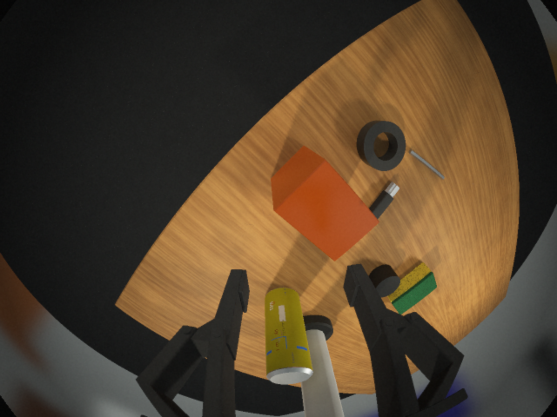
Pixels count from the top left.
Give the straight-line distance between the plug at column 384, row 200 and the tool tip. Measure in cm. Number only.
16.5
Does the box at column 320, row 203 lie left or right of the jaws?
right
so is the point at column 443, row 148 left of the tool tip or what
no
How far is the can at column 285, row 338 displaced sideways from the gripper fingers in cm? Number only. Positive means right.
-0.3
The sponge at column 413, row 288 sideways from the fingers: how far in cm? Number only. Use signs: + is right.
+21.2
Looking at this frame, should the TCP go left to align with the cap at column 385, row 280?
no
